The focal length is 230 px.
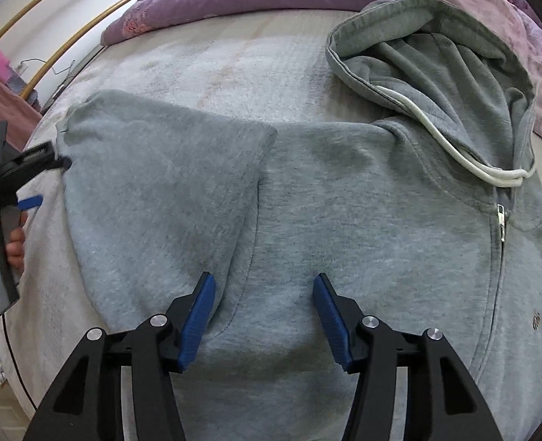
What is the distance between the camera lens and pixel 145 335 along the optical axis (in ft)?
0.203

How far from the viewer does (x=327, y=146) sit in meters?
0.133

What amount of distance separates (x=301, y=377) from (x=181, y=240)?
104mm

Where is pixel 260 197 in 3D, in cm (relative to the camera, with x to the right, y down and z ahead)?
(-0.6, -1.3, 13.2)

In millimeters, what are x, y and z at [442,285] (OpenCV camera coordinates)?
(93, 35, 93)

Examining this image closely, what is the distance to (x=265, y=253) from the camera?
0.400ft

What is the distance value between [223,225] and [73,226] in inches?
6.21

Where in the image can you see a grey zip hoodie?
[355, 216]

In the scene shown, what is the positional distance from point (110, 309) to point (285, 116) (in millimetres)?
182

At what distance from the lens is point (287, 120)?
153 millimetres

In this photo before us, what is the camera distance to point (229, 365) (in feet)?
0.328

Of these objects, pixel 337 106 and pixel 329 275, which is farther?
pixel 337 106

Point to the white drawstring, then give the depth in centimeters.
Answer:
(449, 147), 11.6 centimeters

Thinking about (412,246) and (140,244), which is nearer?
(412,246)

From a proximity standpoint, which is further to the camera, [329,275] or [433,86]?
[433,86]

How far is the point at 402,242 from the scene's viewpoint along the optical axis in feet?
0.360

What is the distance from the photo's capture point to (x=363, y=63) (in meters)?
0.166

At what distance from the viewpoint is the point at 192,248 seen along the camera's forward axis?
12.8 cm
